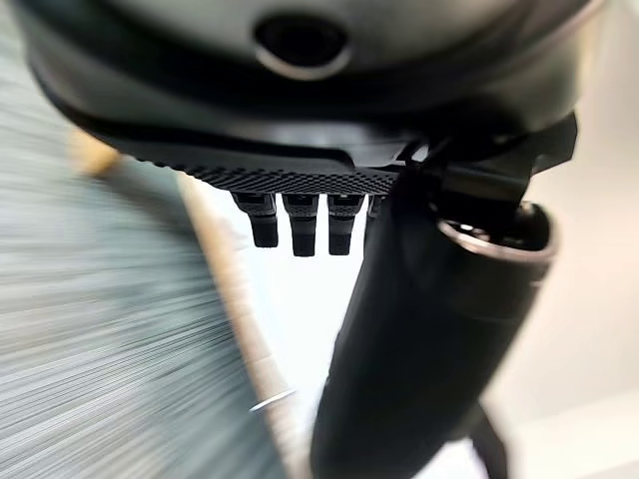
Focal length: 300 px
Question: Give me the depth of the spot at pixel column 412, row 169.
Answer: 65 millimeters or so.

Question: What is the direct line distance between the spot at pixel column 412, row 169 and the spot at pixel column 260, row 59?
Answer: About 36 millimeters, straight-line.

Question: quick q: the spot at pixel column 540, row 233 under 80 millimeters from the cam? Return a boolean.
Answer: True

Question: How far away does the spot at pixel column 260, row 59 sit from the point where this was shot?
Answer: Somewhere near 44 millimeters.

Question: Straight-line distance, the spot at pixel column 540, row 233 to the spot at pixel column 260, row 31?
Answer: Just about 59 millimeters.

